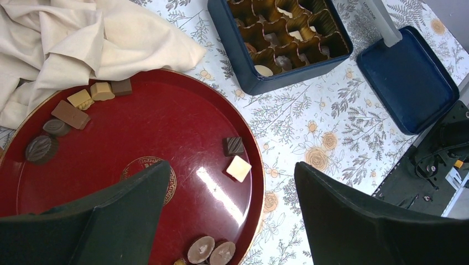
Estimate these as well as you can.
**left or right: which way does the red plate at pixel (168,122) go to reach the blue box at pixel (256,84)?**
right

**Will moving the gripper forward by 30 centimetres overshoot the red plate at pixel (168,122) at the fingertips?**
yes

